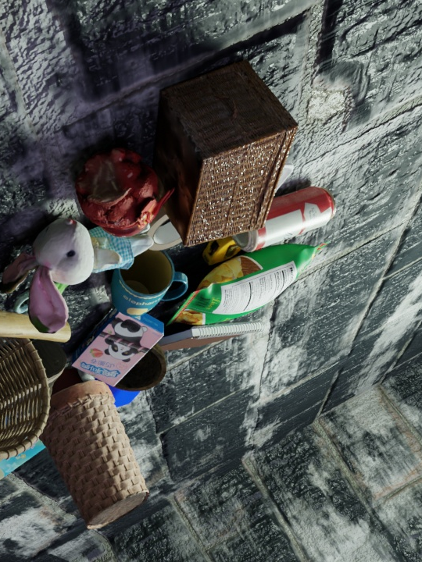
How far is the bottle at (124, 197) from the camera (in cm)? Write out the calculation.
Edges: (87, 159), (151, 223)
True size ≈ 10.3 cm
Size in pixels = √((151 - 87)² + (223 - 159)²) = 91 px
Focal length ≈ 720 px
Distance from the camera = focal length · true size / size in pixels = 720 · 10.3 / 91 = 81.5 cm
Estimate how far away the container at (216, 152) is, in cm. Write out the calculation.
Edges: (225, 66), (225, 237)
True size ≈ 20.1 cm
Size in pixels = 237 - 66 = 171 px
Distance from the camera = focal length · true size / size in pixels = 720 · 20.1 / 171 = 84.6 cm
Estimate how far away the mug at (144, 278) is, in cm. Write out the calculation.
Edges: (114, 307), (185, 274)
True size ≈ 11.4 cm
Size in pixels = √((185 - 114)² + (307 - 274)²) = 78 px
Distance from the camera = focal length · true size / size in pixels = 720 · 11.4 / 78 = 105.2 cm
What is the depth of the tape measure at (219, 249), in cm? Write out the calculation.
Edges: (203, 258), (236, 242)
True size ≈ 5.9 cm
Size in pixels = √((236 - 203)² + (258 - 242)²) = 37 px
Distance from the camera = focal length · true size / size in pixels = 720 · 5.9 / 37 = 114.8 cm
